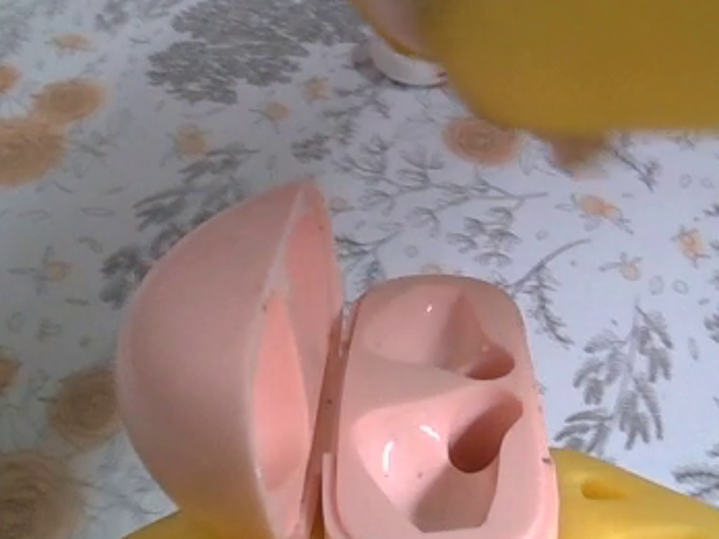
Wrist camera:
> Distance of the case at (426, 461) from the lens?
3.1 inches
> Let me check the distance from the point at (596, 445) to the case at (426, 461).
9.1 inches
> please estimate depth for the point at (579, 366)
12.3 inches
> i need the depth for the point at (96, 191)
14.0 inches
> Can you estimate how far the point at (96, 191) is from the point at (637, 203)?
9.8 inches
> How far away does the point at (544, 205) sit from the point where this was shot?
14.7 inches
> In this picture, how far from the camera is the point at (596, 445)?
11.4 inches
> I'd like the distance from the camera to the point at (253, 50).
17.1 inches
